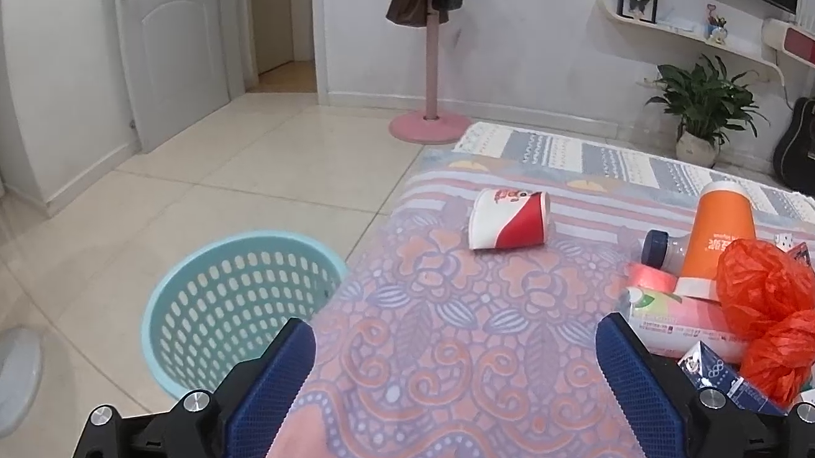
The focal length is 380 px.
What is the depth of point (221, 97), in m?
2.010
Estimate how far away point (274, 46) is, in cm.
275.5
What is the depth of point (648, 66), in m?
1.520
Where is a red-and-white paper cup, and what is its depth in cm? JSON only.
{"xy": [510, 219], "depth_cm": 35.7}
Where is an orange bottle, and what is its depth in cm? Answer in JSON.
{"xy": [721, 230], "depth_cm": 26.8}
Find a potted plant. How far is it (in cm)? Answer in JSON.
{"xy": [702, 106], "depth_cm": 128.7}
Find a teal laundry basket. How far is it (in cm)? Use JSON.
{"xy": [240, 305], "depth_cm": 49.4}
